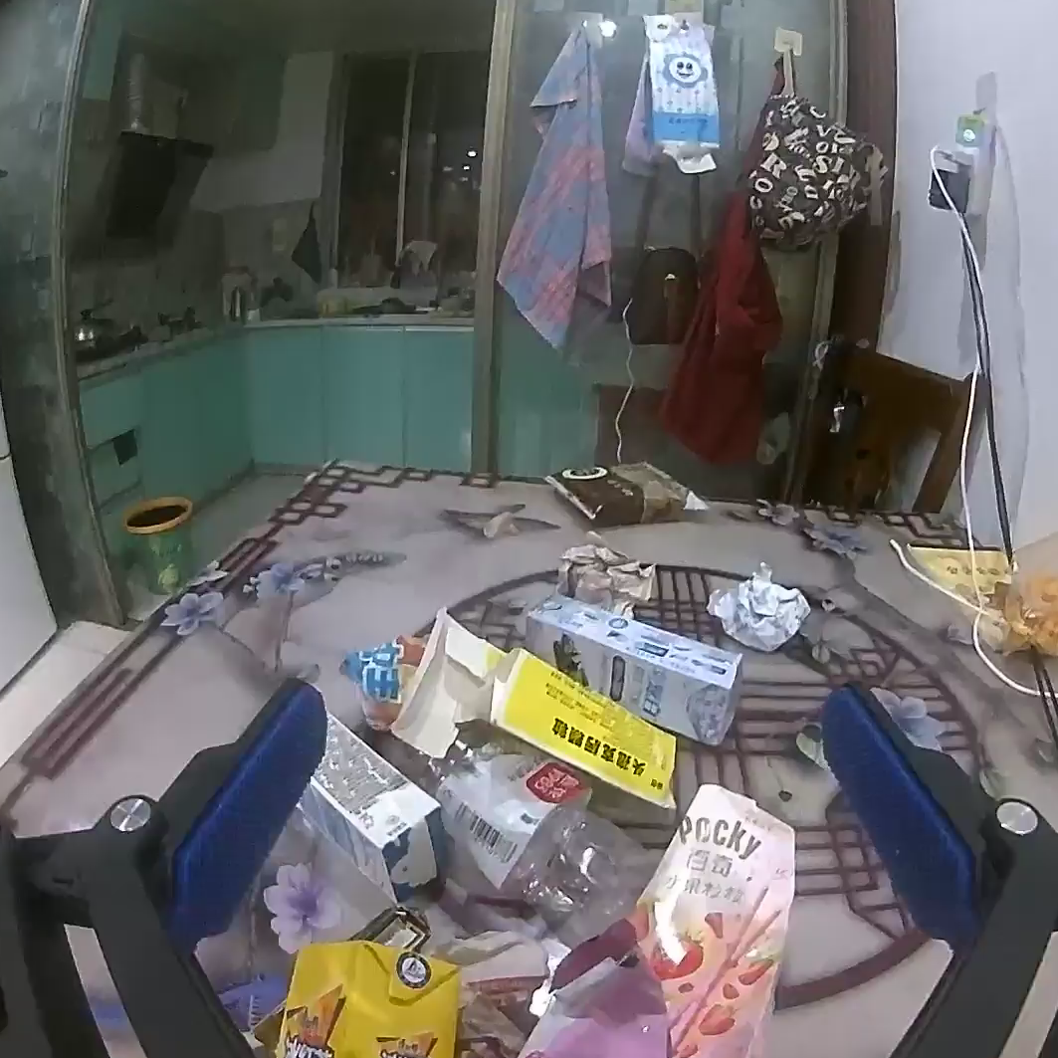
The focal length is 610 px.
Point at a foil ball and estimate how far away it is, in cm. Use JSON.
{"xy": [758, 609], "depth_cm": 45.0}
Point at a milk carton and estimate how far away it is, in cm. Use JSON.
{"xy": [375, 803], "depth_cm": 24.2}
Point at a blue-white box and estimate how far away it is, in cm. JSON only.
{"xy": [634, 664], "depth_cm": 37.4}
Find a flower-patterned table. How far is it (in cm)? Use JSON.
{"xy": [335, 584], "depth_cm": 51.3}
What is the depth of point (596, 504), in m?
0.656
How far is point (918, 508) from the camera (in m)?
0.792
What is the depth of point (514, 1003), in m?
0.163
